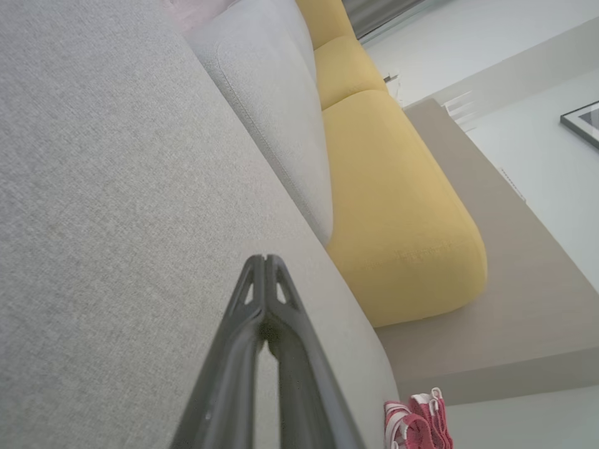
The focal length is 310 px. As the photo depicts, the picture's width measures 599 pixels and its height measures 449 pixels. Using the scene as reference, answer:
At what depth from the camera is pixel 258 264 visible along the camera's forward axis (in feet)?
0.314

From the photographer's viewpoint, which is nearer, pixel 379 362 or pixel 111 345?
pixel 111 345

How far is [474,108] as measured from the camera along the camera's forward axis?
74.73 inches

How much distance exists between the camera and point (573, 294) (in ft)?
2.750

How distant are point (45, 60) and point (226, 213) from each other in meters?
0.167

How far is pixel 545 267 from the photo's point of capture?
0.922m

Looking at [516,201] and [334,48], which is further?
[334,48]

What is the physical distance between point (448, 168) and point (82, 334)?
149.1 centimetres

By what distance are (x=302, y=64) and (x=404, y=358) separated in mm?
1197

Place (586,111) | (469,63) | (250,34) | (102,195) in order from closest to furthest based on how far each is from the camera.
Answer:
(102,195) → (250,34) → (586,111) → (469,63)

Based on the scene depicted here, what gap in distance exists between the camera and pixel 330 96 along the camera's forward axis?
1706 millimetres

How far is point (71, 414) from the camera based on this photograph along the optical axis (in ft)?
0.398

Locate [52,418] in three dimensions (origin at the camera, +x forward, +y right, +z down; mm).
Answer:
(115, -108, 86)

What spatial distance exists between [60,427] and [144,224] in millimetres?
116

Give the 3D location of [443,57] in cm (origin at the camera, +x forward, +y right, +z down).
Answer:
(212.7, 94.1, -109.9)

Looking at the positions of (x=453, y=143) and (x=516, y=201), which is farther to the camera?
(x=453, y=143)

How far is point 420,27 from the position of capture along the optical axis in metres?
2.743

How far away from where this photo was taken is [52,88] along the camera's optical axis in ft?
0.530

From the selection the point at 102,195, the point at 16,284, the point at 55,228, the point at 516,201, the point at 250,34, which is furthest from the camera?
the point at 516,201

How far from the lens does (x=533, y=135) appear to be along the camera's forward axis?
1664mm

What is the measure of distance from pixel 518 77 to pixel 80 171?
7.447 ft

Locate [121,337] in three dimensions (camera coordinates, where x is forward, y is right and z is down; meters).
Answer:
(0.152, -0.096, 0.062)
